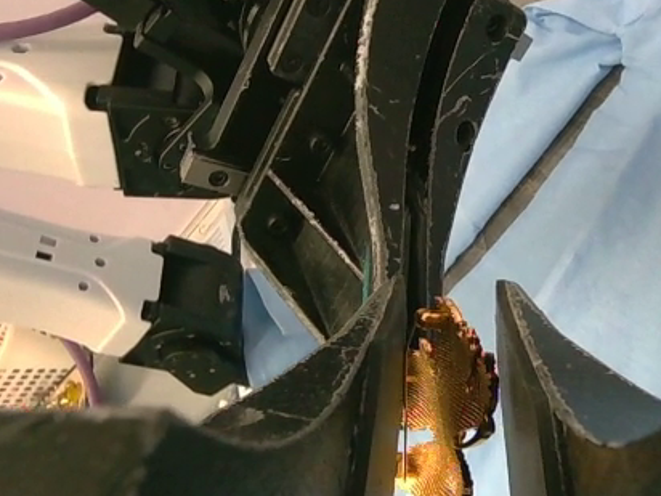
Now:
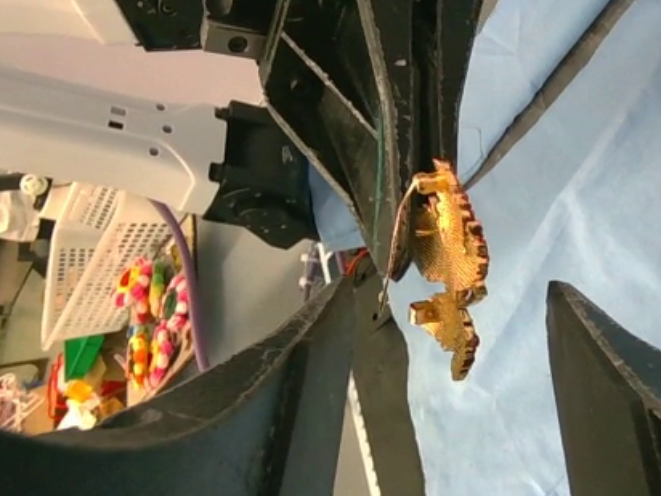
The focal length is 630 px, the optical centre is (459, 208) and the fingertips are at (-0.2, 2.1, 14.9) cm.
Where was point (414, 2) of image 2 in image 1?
[409, 151]
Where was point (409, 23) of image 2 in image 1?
[404, 170]
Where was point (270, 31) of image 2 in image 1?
[254, 168]
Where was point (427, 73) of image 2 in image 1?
[417, 218]
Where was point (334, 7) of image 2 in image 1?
[324, 151]
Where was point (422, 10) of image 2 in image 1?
[415, 160]
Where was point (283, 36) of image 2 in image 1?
[269, 173]
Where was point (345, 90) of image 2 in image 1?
[331, 230]
